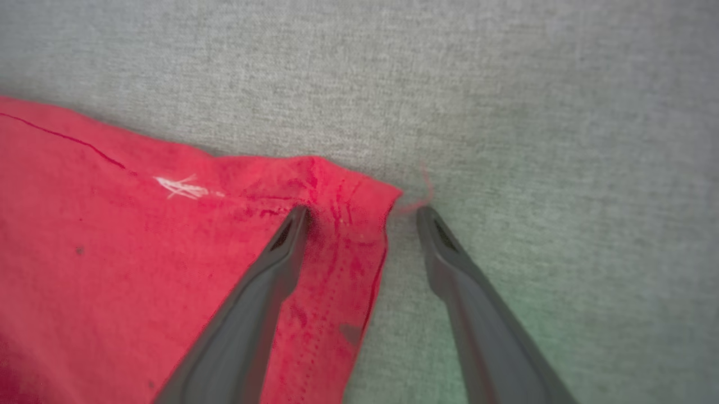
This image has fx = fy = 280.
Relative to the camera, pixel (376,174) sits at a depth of ninety-three millimetres.
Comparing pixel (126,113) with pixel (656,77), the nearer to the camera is pixel (656,77).
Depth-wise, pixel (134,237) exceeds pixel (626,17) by twenty-five millimetres.
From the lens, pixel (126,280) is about one hundred five millimetres away.
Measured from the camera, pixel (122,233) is one hundred seven millimetres away.
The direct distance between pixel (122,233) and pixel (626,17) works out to one hundred ninety-five millimetres.
